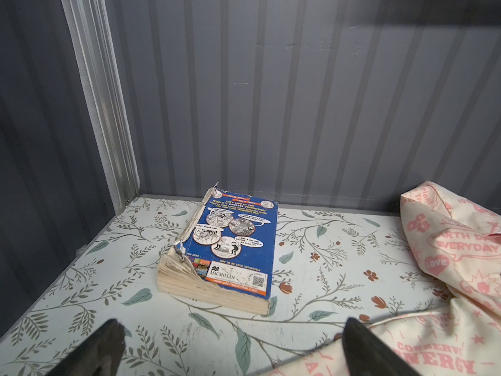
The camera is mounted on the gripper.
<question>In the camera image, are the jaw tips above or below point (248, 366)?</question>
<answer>above</answer>
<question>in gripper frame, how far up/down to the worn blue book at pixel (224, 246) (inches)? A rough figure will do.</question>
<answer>down: 4 inches</answer>
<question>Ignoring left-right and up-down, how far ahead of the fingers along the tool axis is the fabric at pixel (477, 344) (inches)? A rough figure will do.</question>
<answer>approximately 3 inches</answer>
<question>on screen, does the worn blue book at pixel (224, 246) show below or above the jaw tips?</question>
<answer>above</answer>
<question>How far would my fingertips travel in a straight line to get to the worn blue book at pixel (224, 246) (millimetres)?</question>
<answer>approximately 198 millimetres</answer>
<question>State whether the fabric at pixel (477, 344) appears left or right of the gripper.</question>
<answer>right</answer>
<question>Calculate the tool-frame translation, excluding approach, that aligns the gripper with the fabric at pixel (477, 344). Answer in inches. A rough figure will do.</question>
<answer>right: 9 inches, down: 5 inches</answer>
